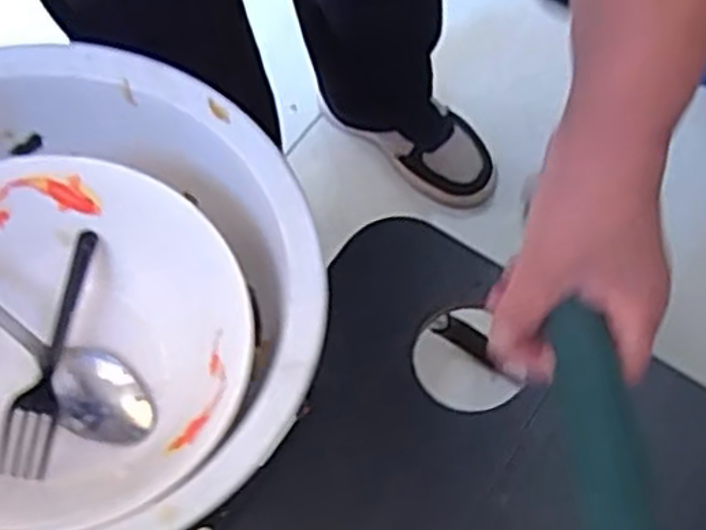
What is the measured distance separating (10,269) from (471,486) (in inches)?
12.02

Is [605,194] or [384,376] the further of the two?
[384,376]

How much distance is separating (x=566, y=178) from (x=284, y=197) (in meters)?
0.123

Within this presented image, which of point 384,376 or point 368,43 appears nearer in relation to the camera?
point 384,376

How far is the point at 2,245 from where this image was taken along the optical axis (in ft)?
1.292

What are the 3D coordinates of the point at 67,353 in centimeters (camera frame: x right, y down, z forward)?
(-12.3, 4.0, 38.5)

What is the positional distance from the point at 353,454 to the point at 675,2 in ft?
1.148

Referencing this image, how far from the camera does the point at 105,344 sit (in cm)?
40.3

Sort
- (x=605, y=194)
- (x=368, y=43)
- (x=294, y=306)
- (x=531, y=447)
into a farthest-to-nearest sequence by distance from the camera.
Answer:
(x=368, y=43) > (x=531, y=447) > (x=294, y=306) > (x=605, y=194)

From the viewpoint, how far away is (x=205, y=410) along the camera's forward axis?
355 millimetres

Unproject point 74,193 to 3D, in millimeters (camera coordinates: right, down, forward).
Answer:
(-119, -29, 392)

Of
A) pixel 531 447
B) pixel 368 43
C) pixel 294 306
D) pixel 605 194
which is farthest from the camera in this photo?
pixel 368 43

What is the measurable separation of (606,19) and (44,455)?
0.280 m

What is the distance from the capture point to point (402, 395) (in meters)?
0.572

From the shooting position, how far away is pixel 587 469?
1.739 ft

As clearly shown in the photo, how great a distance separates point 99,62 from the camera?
402 mm

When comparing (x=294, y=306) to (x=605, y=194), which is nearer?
(x=605, y=194)

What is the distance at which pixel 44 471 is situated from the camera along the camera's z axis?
0.365 meters

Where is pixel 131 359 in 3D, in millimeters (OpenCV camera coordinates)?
(-99, 44, 398)

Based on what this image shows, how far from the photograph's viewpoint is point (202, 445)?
0.341 meters

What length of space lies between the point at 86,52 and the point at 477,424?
31.4 cm

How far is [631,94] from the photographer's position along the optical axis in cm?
31.7

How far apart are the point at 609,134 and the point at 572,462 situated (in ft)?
0.906
